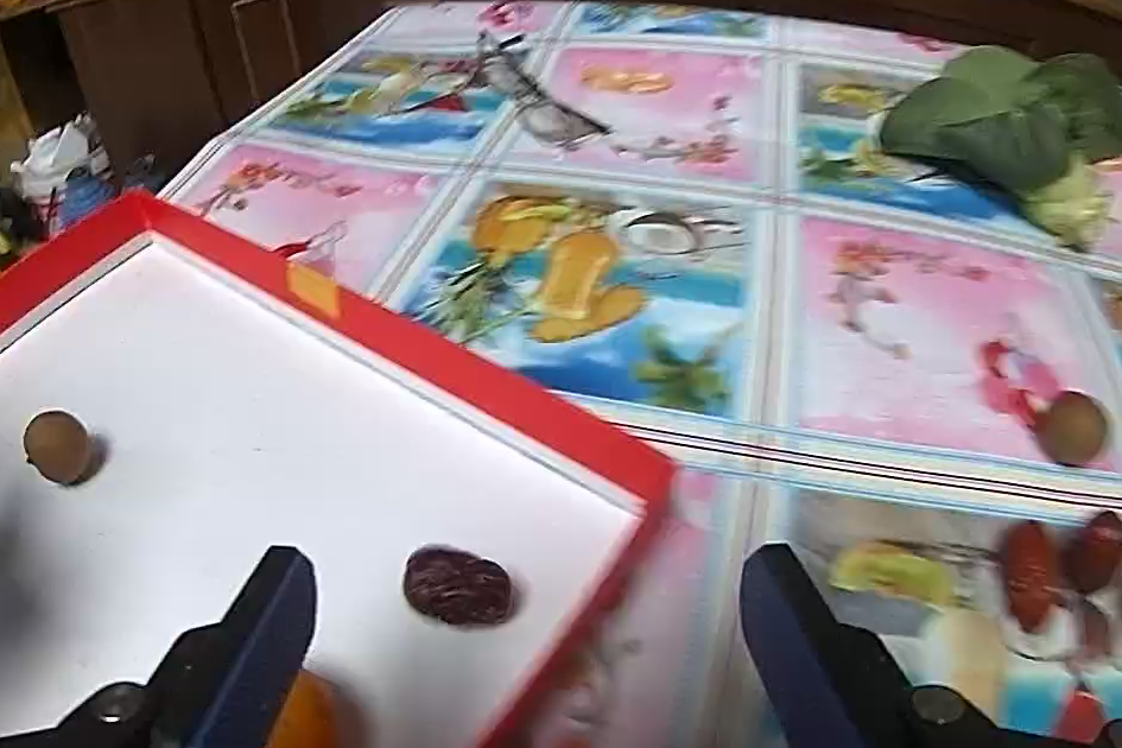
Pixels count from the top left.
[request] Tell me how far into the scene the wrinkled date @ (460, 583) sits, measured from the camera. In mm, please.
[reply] 160
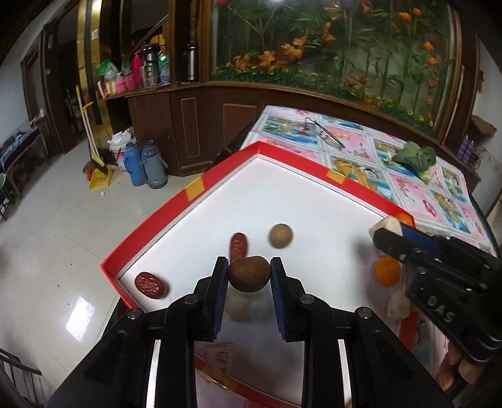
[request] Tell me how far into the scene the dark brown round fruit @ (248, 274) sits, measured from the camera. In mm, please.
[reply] 104
